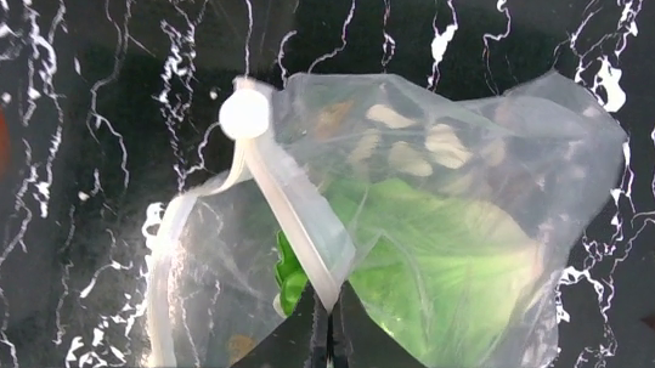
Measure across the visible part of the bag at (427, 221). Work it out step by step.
Real size ≈ 31.8 cm
Edge pixels: (163, 221), (588, 221)
Apparent size = 588 - 163 = 425 px
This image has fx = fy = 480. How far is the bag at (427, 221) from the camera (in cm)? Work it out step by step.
Distance = focal length * real size / apparent size = 480 * 31.8 / 425 = 35.9 cm
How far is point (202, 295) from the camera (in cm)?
34.8
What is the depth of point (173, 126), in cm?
35.1
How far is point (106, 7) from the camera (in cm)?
34.1
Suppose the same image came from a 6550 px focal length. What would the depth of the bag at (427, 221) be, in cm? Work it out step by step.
Distance = focal length * real size / apparent size = 6550 * 31.8 / 425 = 490.1 cm
